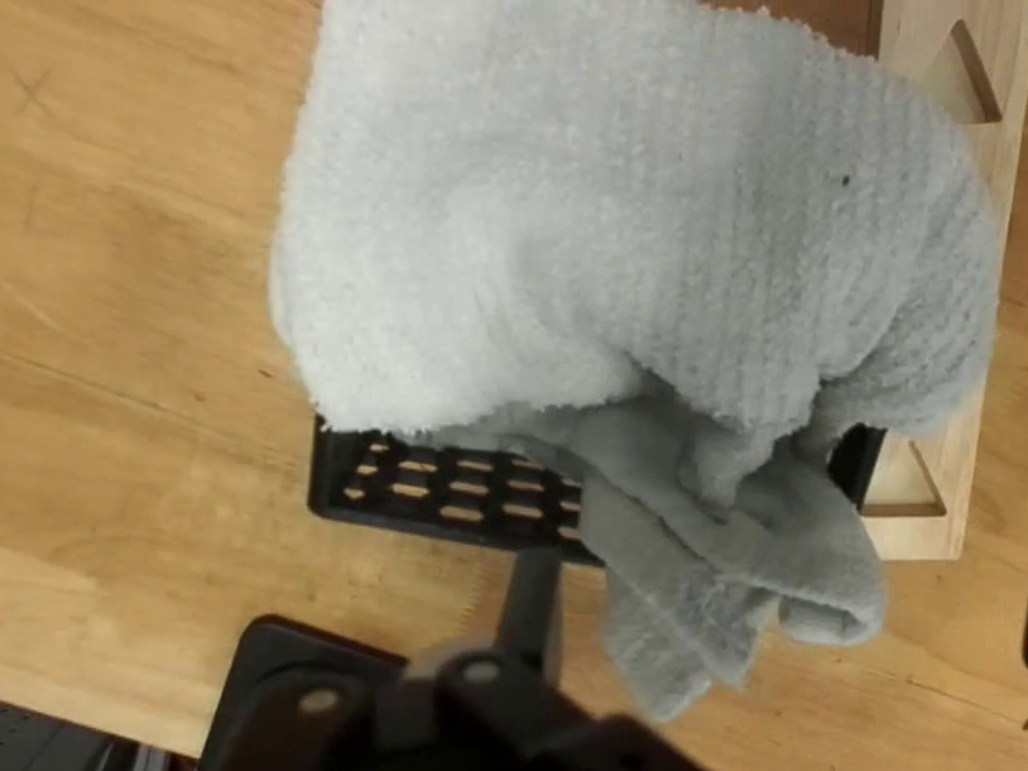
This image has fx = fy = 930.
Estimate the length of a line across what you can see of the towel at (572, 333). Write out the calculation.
Real span ≈ 14.8 cm
Edge pixels: (271, 263), (939, 420)
Apparent span = √((939 - 271)² + (420 - 263)²) = 686 px
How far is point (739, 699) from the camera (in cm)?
40.4
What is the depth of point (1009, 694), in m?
0.41
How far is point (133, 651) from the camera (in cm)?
38.1
